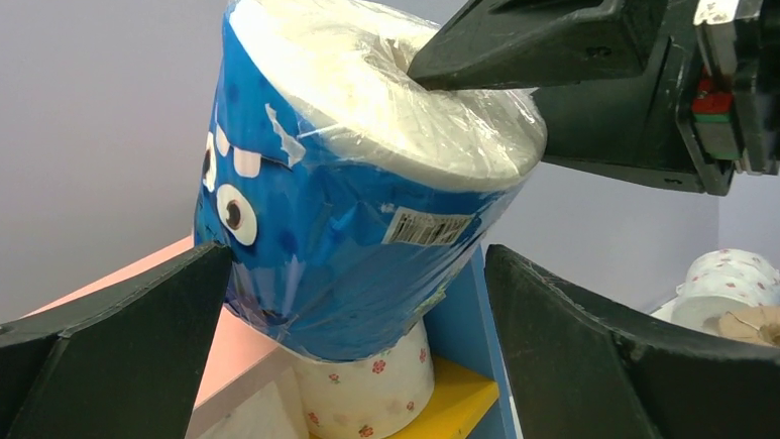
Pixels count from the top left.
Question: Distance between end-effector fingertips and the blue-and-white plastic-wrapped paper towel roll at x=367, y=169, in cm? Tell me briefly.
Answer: The blue-and-white plastic-wrapped paper towel roll at x=367, y=169 sits 5.0 cm from the gripper's fingertips.

